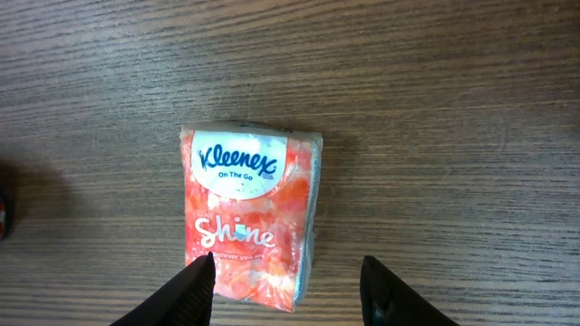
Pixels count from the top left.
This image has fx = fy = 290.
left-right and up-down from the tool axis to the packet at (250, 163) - 1.3 cm left, then 2.6 cm up
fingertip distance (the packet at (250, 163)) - 3.9 cm
